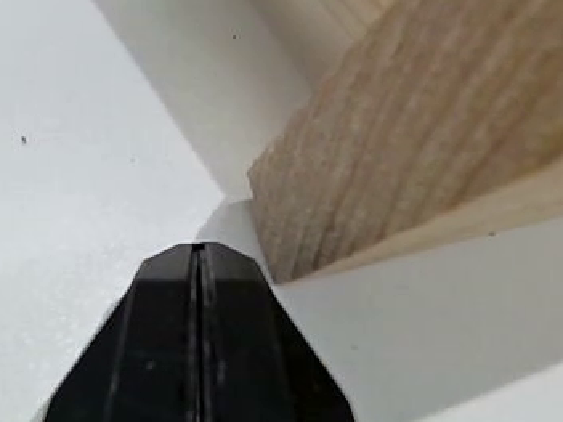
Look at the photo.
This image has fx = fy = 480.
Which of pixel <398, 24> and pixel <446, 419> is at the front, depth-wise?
pixel <398, 24>
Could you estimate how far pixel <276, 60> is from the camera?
0.138 meters
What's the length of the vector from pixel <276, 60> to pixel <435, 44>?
0.078 meters
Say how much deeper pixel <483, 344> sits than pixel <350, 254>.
0.031 meters
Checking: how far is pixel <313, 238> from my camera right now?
0.088 meters
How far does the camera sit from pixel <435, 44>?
0.066 meters
